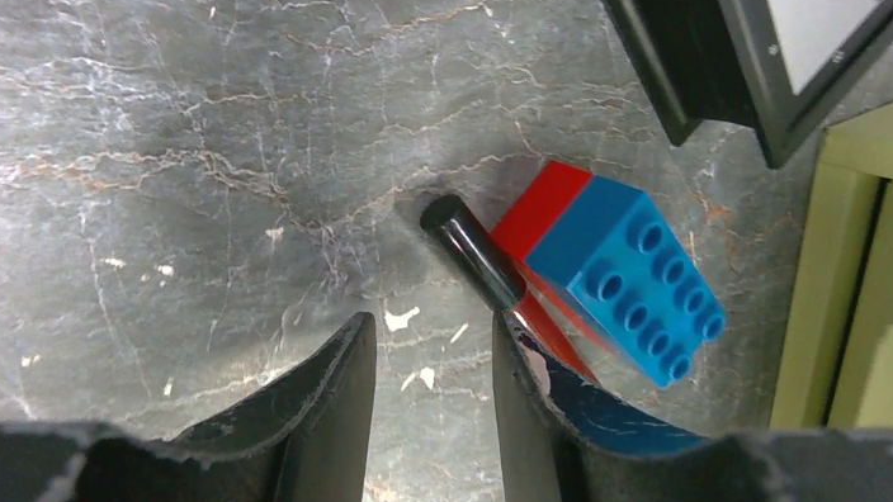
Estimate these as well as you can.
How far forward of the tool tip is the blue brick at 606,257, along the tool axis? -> That'd be 0.7cm.
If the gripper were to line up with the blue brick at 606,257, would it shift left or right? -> That's right.
